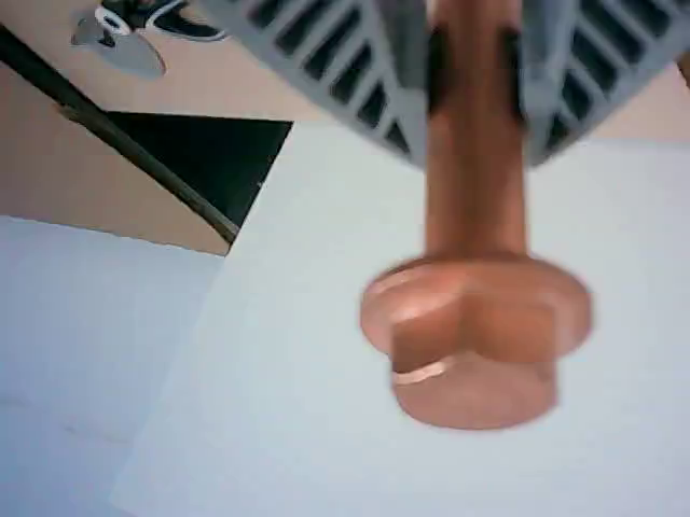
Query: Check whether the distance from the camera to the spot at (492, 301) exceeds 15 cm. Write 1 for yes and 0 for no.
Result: 0
